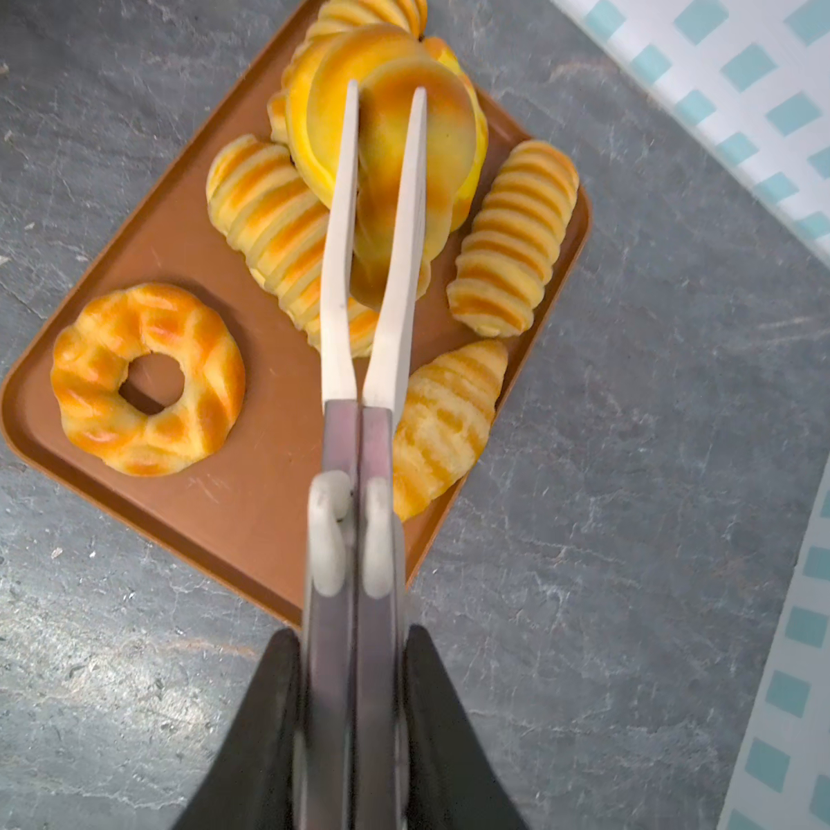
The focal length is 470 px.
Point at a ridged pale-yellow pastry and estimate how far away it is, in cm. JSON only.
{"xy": [509, 249], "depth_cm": 32.0}
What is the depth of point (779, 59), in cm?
39.2
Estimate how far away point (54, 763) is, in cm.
26.1
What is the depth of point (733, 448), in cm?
41.5
